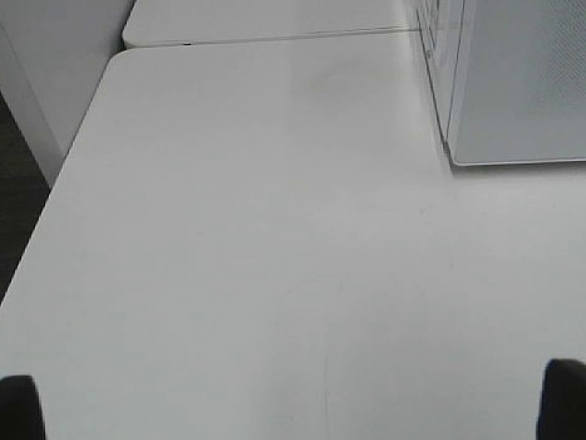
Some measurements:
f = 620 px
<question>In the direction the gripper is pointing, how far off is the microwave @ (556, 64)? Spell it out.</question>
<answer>three hundred sixty-two millimetres</answer>
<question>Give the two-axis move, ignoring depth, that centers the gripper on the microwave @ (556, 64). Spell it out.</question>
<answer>right: two hundred one millimetres, up: thirty-four millimetres</answer>
